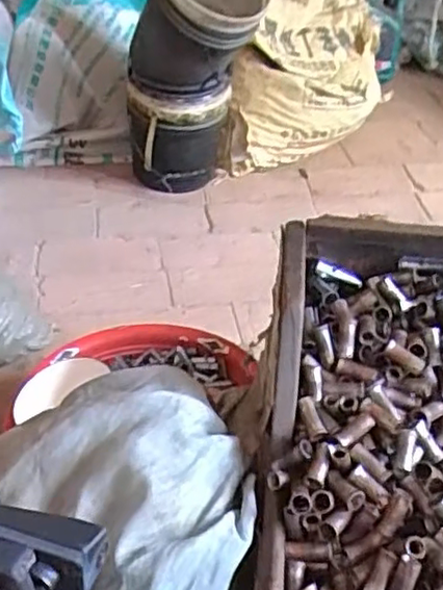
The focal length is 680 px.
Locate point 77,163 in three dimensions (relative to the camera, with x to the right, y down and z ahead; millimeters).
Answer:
(-344, -313, 1612)

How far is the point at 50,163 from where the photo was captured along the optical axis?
5.241ft

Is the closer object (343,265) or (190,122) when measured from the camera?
(343,265)

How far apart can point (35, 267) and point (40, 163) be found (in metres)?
0.40

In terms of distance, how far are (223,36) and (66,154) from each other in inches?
20.76

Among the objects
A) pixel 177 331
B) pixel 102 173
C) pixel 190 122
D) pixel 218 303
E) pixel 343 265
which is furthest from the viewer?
pixel 102 173

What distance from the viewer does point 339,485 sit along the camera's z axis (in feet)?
1.26

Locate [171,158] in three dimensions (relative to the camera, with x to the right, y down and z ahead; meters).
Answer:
(-0.114, -0.305, 1.519)

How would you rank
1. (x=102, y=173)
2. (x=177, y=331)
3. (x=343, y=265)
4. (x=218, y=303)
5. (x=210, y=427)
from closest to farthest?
1. (x=210, y=427)
2. (x=343, y=265)
3. (x=177, y=331)
4. (x=218, y=303)
5. (x=102, y=173)

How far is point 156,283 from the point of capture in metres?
1.28

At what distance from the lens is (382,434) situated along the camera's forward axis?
1.334ft

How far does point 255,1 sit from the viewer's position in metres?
1.42

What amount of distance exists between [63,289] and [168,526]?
3.162 ft

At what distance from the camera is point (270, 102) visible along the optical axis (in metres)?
1.58

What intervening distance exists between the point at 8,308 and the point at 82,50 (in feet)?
2.55

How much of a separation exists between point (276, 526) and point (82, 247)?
1128 mm

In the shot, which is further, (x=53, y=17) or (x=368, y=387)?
(x=53, y=17)

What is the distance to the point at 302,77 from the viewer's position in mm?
1589

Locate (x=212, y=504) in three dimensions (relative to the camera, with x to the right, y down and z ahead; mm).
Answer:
(-5, 118, 388)

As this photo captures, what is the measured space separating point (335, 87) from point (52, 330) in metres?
0.89

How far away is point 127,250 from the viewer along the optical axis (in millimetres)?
1406

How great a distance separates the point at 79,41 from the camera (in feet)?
5.07

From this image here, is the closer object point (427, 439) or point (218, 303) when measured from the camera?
point (427, 439)
